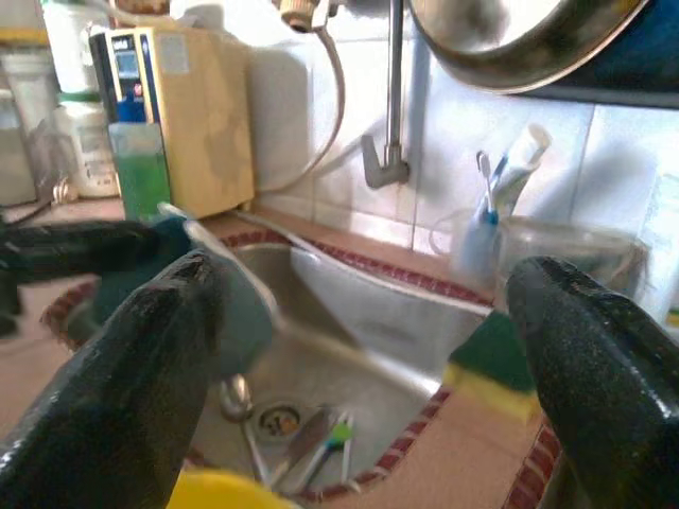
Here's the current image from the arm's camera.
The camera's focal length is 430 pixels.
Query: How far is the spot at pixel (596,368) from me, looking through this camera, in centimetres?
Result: 6.7 centimetres
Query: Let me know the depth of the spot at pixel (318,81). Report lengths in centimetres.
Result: 64.5 centimetres
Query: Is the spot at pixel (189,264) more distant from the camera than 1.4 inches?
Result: yes
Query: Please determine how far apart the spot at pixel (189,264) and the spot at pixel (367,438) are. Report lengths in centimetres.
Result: 47.3 centimetres
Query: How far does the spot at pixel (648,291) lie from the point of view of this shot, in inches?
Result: 14.5 inches
